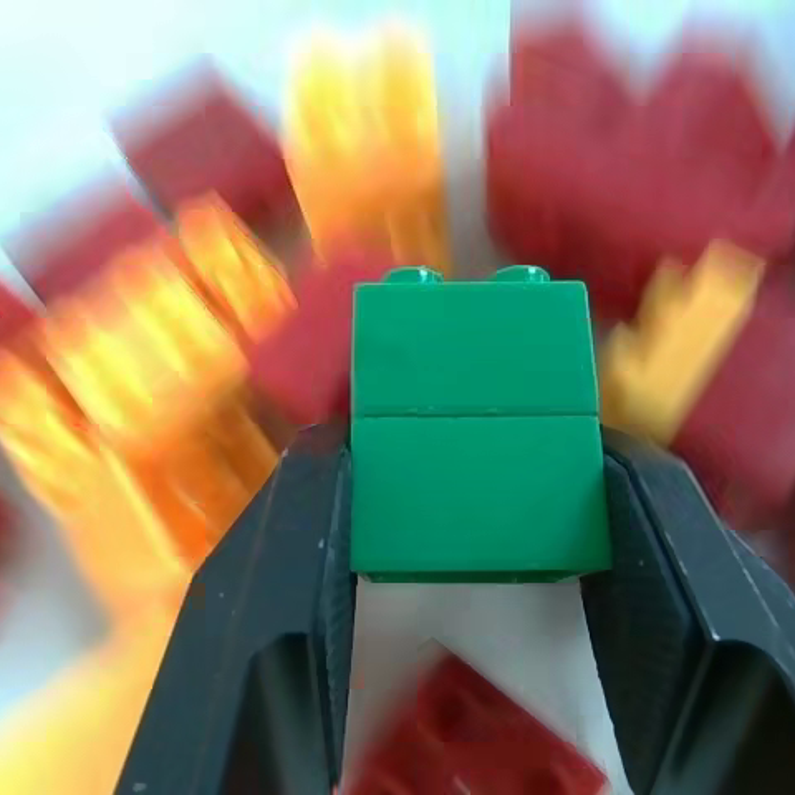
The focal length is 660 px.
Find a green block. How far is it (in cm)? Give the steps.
Pixel: (501, 346)
Endpoints: (353, 342), (591, 340)
Size in pixels = sqrt((591 - 353)^2 + (342 - 340)^2) = 238 px
Physical size: about 3.0 cm
Depth = focal length * physical size / size in pixels = 660 * 3.0 / 238 = 8.3 cm
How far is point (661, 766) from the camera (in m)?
0.07
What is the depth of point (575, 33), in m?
0.13
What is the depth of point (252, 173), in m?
0.14
